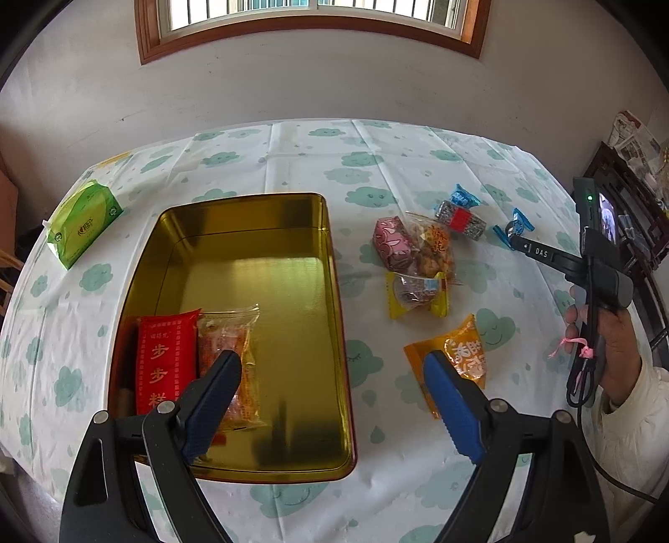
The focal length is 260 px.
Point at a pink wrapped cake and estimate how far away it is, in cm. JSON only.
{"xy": [391, 244], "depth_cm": 23.5}
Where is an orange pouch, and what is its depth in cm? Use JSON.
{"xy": [460, 355], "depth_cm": 17.7}
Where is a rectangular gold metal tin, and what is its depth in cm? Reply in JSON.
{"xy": [250, 234], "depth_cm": 27.2}
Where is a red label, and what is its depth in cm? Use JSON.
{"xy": [460, 219], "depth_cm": 26.6}
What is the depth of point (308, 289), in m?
0.238
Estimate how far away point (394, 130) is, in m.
0.458
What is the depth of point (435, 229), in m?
0.264
